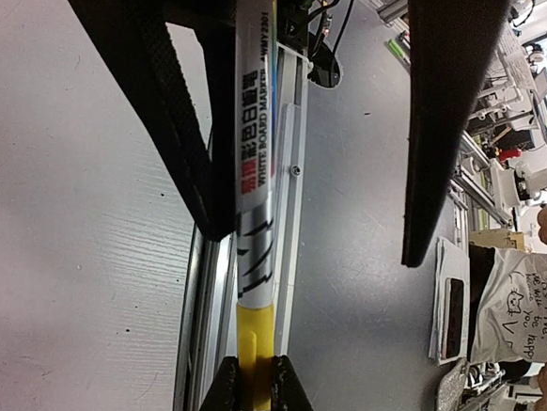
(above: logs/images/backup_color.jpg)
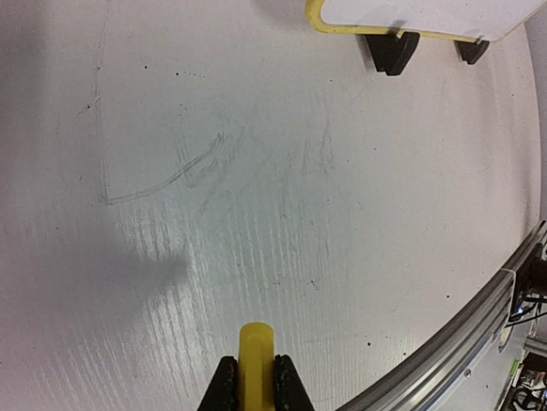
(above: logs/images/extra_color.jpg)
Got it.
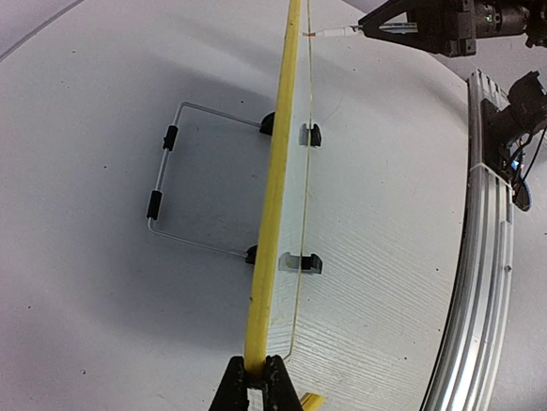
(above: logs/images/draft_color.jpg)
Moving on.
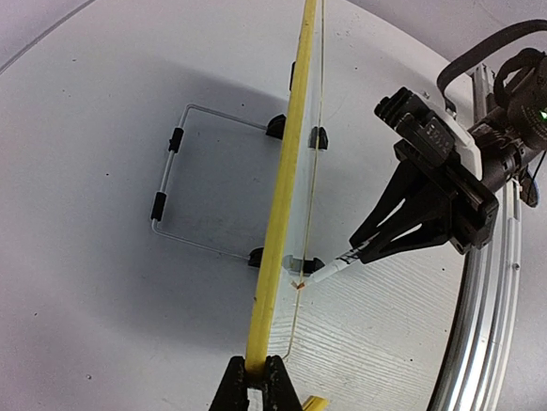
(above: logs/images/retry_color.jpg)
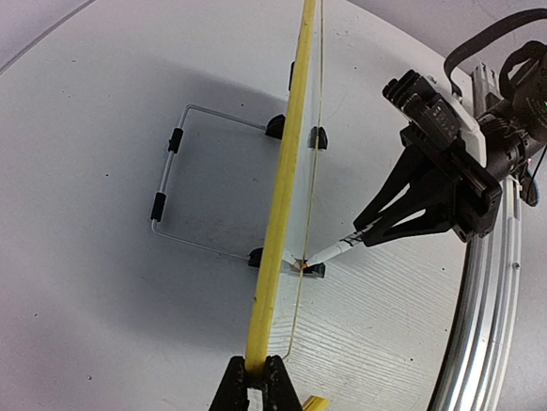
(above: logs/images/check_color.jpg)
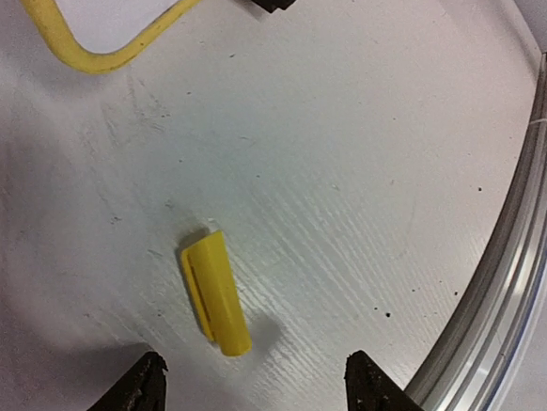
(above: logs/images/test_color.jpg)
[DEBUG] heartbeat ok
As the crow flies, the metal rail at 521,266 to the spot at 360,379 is 20.4 cm.
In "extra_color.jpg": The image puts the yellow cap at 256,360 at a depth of 8.5 cm.
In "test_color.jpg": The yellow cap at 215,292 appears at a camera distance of 10.0 cm.
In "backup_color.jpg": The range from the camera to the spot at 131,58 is 6.1 cm.
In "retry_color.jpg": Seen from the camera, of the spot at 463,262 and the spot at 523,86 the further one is the spot at 463,262.
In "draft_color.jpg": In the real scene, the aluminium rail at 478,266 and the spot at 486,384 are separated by 16.1 cm, point to point.
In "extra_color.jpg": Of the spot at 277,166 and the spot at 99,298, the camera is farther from the spot at 277,166.
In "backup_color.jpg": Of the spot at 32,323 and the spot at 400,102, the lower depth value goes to the spot at 32,323.
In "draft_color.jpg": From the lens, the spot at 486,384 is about 30.7 cm away.
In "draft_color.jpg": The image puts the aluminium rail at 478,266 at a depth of 37.5 cm.
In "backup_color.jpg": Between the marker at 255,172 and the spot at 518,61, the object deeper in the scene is the spot at 518,61.
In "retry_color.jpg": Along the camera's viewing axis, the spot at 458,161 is 20.6 cm out.
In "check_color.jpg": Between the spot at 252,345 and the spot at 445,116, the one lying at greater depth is the spot at 445,116.
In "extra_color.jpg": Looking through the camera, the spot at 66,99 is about 9.9 cm away.
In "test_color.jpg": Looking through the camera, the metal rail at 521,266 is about 19.7 cm away.
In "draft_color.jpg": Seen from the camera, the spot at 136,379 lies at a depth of 23.3 cm.
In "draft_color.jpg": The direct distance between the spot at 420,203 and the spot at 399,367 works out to 21.2 cm.
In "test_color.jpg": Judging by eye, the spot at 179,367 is 9.8 cm from the camera.
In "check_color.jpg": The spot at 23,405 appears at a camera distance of 19.3 cm.
